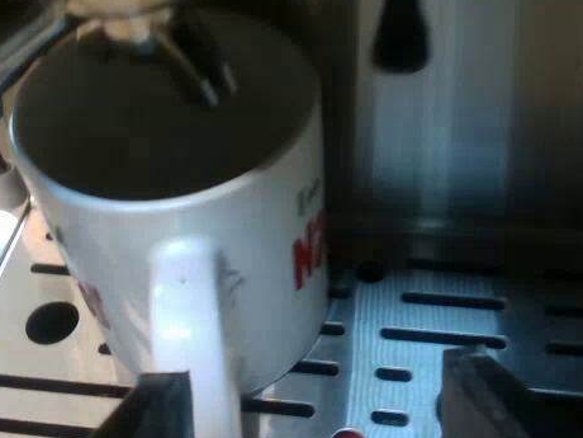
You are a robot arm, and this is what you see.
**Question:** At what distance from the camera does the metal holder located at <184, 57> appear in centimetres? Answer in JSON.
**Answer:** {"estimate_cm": 18.4}

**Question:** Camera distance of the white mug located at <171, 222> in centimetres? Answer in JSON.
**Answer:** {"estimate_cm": 18.1}

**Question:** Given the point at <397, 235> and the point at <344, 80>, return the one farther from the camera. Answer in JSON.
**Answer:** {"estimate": "point at <397, 235>"}

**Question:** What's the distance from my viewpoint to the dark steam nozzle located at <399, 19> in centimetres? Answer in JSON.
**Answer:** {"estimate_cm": 16.4}

